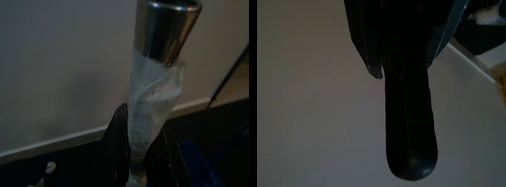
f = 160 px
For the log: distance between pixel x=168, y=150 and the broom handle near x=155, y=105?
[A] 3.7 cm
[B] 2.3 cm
B
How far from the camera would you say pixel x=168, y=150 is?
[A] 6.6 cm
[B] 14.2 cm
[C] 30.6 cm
A
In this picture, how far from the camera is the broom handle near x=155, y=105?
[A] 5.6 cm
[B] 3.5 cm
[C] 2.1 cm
A
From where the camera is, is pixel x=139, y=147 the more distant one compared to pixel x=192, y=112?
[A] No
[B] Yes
A
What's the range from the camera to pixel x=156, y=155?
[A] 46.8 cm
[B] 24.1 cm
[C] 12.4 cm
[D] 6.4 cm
D
